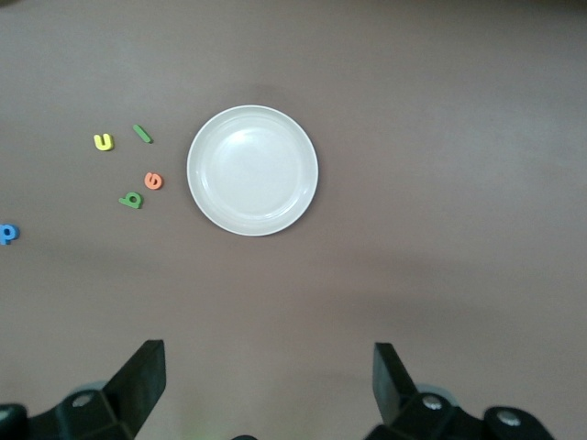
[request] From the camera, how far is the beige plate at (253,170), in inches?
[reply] 22.0 in
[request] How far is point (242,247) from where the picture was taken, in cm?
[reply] 58.6 cm
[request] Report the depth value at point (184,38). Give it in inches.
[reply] 20.8 in
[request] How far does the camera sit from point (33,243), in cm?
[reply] 57.9 cm
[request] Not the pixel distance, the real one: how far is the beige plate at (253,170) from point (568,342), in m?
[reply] 0.623 m
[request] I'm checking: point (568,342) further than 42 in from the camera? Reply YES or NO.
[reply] NO
